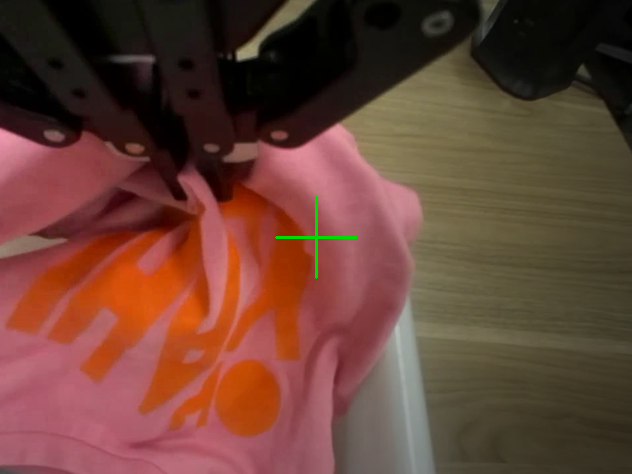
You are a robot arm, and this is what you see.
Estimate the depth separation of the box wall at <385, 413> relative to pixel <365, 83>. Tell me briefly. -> Depth difference is 9.4 cm.
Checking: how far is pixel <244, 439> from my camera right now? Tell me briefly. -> 19.4 cm or so.
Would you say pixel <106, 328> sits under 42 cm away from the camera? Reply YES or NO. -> YES
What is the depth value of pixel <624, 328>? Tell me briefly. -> It's 38.4 cm away.
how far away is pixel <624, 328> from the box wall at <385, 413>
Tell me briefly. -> That's roughly 28.1 cm.
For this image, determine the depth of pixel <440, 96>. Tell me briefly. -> About 49.3 cm.
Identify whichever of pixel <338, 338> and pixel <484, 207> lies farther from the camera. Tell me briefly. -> Farther: pixel <484, 207>
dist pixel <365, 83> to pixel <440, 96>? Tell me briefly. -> They're about 42.3 cm apart.
